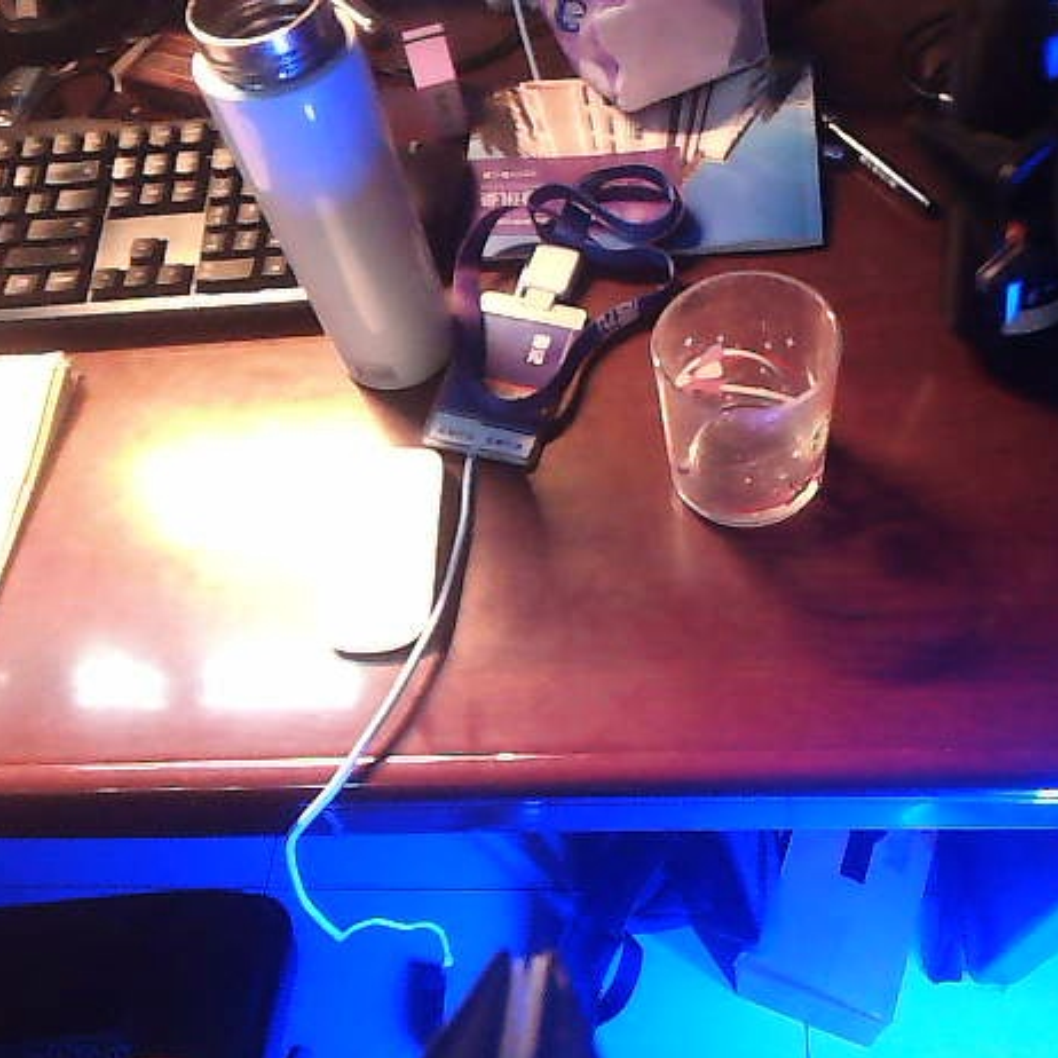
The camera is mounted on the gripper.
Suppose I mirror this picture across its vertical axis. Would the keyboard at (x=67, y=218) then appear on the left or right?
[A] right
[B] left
[A]
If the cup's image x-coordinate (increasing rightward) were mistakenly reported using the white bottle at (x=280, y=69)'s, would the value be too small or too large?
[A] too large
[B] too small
[B]
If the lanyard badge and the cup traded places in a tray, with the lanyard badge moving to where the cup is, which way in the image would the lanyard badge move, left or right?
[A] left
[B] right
[B]
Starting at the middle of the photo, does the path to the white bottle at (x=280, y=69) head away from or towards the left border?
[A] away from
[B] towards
[B]
